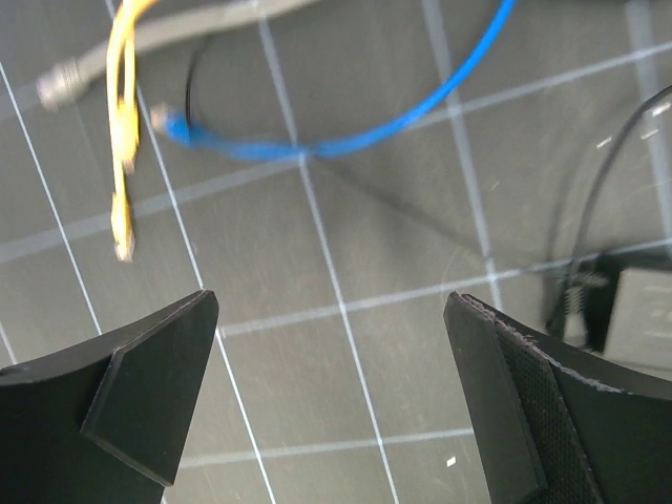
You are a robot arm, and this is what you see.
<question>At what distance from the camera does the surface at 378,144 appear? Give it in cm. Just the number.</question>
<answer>26.5</answer>
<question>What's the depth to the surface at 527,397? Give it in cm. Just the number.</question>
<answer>8.9</answer>
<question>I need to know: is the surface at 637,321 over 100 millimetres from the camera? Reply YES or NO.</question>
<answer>YES.</answer>
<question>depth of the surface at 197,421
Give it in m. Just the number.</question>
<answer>0.340</answer>
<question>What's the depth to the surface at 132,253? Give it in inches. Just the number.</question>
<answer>12.6</answer>
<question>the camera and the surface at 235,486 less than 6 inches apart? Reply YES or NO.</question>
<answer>NO.</answer>
